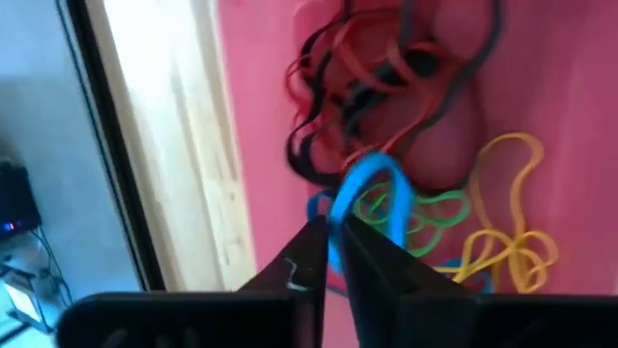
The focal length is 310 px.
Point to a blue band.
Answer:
(397,193)

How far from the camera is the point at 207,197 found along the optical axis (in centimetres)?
31.3

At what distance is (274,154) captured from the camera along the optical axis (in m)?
0.258

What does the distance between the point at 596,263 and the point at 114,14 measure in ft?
1.397

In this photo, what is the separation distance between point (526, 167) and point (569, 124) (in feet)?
0.103

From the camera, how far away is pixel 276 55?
231 mm

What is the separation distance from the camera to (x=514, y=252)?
206 mm

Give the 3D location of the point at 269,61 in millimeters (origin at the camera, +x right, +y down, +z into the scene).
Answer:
(-31, -87, 236)

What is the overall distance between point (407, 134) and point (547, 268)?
12.5cm

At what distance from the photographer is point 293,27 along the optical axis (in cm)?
21.7

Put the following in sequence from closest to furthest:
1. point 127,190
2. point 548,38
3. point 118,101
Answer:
point 548,38, point 118,101, point 127,190

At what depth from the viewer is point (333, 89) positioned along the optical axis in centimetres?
21.3

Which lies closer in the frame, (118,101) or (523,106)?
(523,106)

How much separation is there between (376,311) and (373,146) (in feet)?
0.525

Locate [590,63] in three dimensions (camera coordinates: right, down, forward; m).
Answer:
(0.148, -0.060, 0.163)

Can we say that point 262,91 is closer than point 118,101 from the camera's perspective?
Yes

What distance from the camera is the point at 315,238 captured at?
0.276 feet

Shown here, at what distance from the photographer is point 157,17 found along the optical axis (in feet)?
0.885
